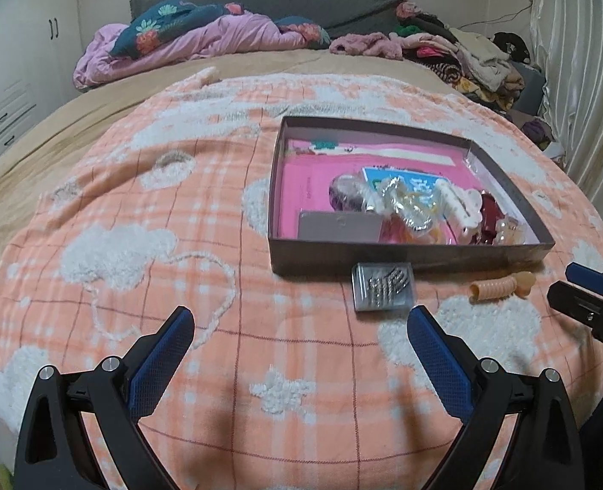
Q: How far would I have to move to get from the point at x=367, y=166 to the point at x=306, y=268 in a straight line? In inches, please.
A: approx. 6.8 in
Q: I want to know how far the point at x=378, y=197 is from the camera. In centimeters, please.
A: approx. 21.7 cm
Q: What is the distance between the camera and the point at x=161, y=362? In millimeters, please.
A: approx. 77 mm
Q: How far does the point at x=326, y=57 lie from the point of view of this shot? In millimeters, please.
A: approx. 983 mm
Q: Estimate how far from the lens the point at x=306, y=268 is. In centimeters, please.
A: approx. 19.4 cm
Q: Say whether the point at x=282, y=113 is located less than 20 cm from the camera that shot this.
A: no
